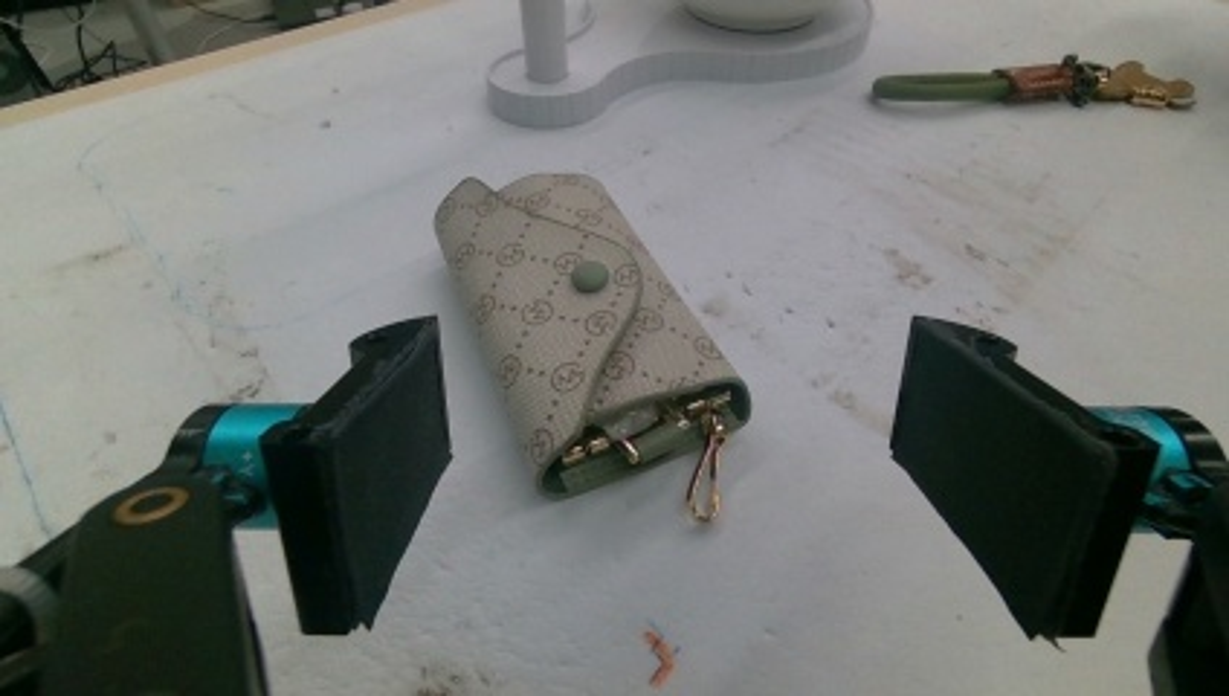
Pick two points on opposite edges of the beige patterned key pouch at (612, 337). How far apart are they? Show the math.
Actual size ≈ 5.8 cm
Endpoints: (499, 384), (687, 307)
Apparent size = √((687 − 499)² + (384 − 307)²) = 203 px
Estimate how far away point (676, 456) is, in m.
0.17
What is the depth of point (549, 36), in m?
0.28
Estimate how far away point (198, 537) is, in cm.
5.9
